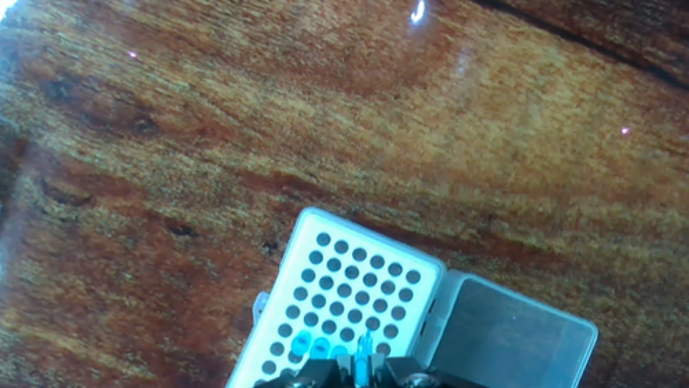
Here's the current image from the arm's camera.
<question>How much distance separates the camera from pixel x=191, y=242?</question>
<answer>15.5 inches.</answer>
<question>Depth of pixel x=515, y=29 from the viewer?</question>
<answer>15.6 inches.</answer>
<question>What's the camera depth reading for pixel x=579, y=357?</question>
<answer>14.0 inches.</answer>
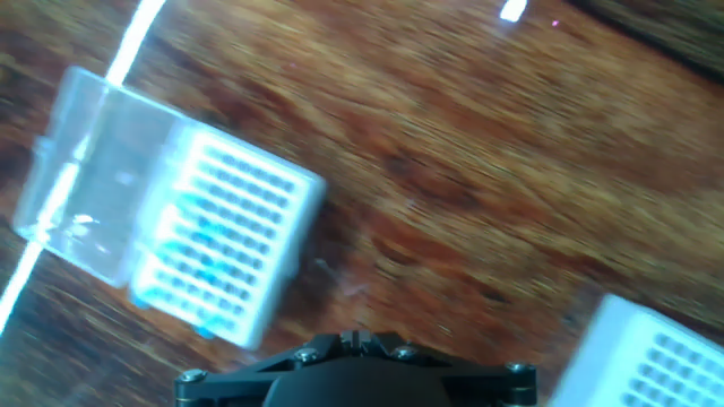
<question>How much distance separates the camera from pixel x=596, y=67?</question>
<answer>14.4 inches.</answer>
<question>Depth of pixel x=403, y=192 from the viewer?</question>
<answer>14.8 inches.</answer>
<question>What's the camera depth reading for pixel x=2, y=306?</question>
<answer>15.4 inches.</answer>
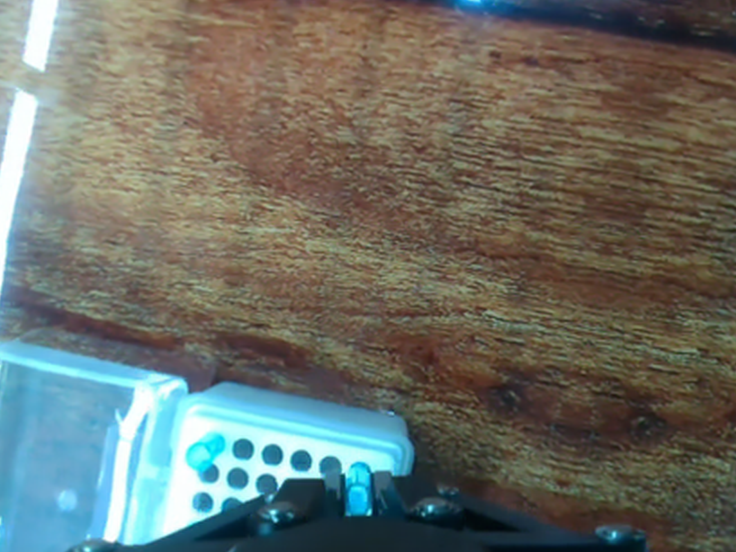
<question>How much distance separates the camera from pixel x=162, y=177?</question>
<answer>13.6 inches.</answer>
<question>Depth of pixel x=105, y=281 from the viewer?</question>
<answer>13.7 inches.</answer>
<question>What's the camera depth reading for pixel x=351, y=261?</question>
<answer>13.5 inches.</answer>
